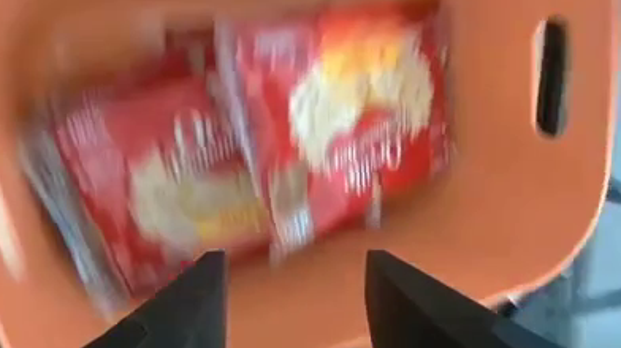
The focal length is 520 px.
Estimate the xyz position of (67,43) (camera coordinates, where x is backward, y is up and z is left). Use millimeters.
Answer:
(-259, 69, 128)

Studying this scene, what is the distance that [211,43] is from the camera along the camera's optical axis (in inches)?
10.51

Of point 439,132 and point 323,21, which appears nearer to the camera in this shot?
point 323,21

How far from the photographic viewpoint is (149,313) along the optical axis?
73mm

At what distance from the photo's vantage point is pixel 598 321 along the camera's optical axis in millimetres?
1962

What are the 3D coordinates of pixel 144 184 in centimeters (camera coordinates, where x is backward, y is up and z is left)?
(-24.6, -0.5, 8.2)

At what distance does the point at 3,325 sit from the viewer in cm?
17.7

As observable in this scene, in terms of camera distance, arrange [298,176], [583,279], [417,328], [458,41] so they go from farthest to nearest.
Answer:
[583,279] > [458,41] > [298,176] > [417,328]

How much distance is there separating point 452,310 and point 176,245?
208 millimetres

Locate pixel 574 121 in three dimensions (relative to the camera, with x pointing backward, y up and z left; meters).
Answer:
(-0.271, 0.026, -0.130)

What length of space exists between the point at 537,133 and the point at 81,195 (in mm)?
236

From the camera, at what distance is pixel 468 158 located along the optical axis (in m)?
0.325

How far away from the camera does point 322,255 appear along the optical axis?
0.308 meters

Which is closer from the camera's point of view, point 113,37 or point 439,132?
point 113,37

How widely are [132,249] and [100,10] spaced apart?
12.7cm

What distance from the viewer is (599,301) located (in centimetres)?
193.3

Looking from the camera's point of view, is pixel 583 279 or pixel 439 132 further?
pixel 583 279

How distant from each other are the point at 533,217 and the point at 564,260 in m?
0.026

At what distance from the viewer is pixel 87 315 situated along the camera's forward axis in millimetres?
243

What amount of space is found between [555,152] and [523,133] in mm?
21

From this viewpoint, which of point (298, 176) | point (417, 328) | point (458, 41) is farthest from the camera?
point (458, 41)

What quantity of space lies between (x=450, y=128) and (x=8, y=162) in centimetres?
24.9

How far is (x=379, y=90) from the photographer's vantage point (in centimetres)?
28.8
